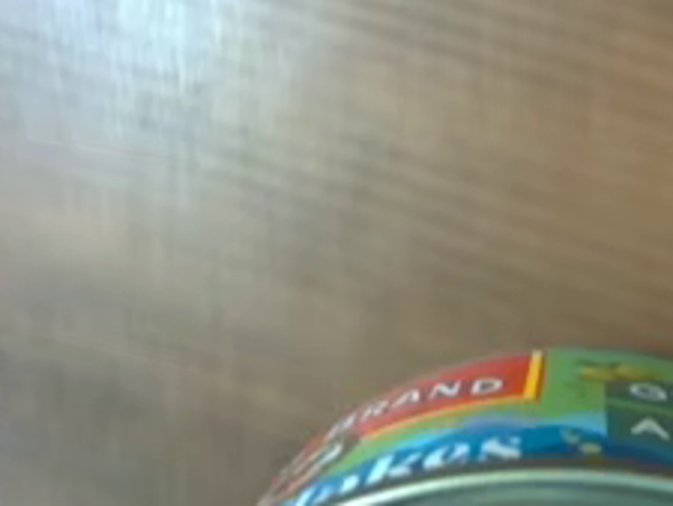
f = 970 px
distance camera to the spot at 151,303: 0.11 m.
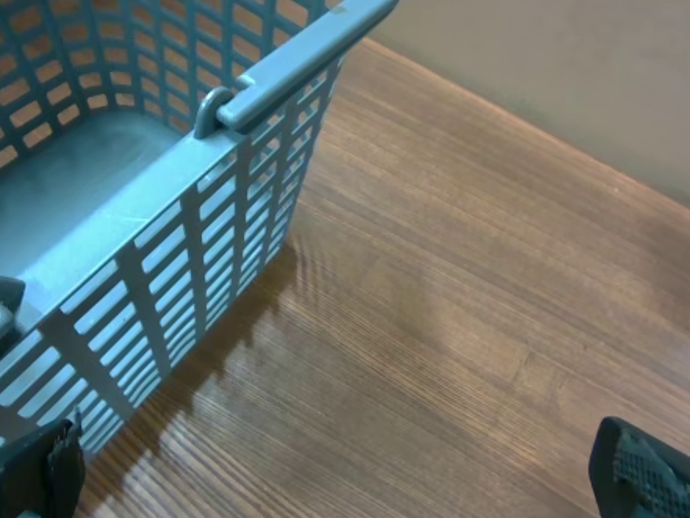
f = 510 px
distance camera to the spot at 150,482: 0.36 m.
